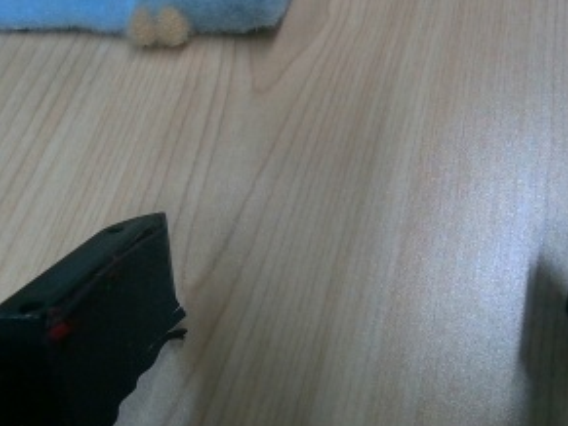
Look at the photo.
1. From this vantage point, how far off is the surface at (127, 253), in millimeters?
roughly 73 mm
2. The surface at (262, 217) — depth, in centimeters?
roughly 10.8 cm
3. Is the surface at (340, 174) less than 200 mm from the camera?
yep
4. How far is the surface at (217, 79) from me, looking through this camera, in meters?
roughly 0.127 m
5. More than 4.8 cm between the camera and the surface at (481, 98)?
yep
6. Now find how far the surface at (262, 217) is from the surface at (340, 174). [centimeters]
roughly 2.3 cm
